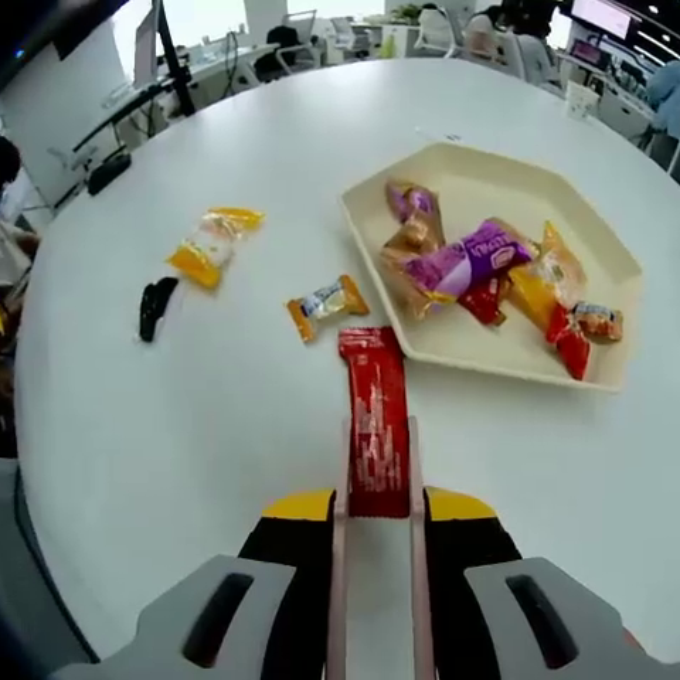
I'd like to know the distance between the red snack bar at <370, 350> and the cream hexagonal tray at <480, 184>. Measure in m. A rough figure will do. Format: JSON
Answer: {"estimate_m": 0.18}
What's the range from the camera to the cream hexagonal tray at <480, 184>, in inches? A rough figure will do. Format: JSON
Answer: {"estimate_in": 8}
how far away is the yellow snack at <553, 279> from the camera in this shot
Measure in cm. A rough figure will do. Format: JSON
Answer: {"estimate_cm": 15}
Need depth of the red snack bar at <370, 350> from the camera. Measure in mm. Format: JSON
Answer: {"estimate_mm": 150}
